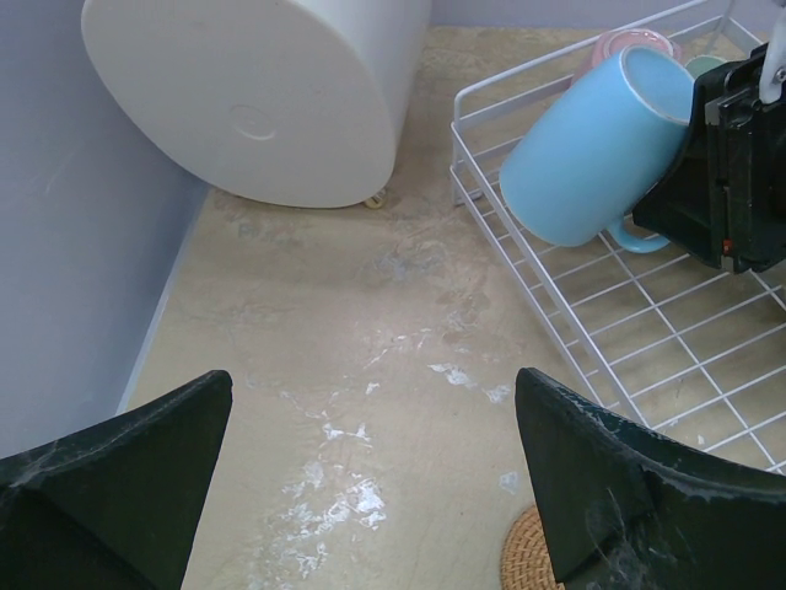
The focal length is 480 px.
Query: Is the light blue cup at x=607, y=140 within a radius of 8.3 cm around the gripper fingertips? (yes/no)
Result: no
